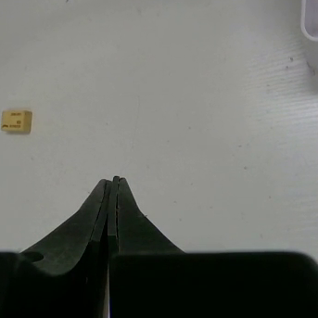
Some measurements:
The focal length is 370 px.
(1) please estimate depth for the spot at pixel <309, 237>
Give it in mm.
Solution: 274
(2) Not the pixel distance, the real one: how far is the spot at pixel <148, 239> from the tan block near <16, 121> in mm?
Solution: 329
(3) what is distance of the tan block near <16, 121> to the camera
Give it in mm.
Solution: 374
